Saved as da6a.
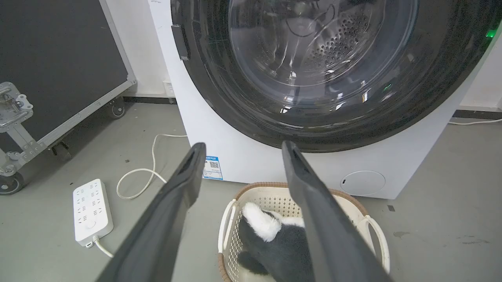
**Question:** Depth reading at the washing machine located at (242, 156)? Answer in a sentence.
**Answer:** It's roughly 551 mm from the lens.

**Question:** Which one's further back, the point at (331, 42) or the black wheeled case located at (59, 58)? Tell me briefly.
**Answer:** The black wheeled case located at (59, 58), I'd say.

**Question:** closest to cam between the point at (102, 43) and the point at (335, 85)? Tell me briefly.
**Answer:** The point at (335, 85).

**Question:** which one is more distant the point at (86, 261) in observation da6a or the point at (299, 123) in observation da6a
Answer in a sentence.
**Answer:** The point at (86, 261) in observation da6a lies farther out.

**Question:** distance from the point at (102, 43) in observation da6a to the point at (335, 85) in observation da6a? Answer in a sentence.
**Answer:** My estimate is 1080 mm.

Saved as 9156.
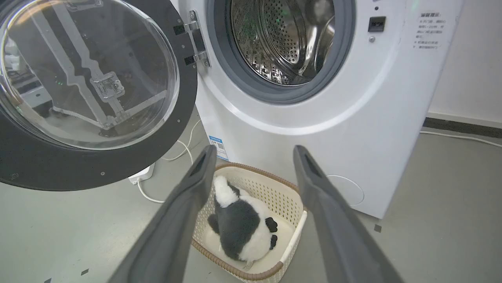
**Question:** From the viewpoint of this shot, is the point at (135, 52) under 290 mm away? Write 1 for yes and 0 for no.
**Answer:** 0

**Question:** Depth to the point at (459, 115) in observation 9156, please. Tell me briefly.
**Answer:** Approximately 693 mm.

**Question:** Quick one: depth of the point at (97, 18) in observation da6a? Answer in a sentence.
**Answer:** The depth is 856 mm.

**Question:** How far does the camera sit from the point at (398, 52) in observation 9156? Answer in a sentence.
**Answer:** I'd say 281 mm.

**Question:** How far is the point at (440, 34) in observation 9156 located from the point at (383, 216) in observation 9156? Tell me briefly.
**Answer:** Straight line: 435 mm.

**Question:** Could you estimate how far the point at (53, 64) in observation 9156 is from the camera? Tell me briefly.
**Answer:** Roughly 324 mm.

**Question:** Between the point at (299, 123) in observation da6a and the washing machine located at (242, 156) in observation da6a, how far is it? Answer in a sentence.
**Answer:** The distance is about 211 mm.

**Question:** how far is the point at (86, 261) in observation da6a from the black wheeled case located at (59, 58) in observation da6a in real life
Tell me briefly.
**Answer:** Looks like 751 mm.

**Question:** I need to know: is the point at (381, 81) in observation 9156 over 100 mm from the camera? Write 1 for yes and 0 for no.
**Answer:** 1

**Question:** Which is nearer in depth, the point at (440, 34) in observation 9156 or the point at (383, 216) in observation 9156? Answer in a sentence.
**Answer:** The point at (440, 34) in observation 9156 is nearer the lens.

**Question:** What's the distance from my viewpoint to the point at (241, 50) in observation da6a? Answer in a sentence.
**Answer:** It's roughly 392 mm from the lens.

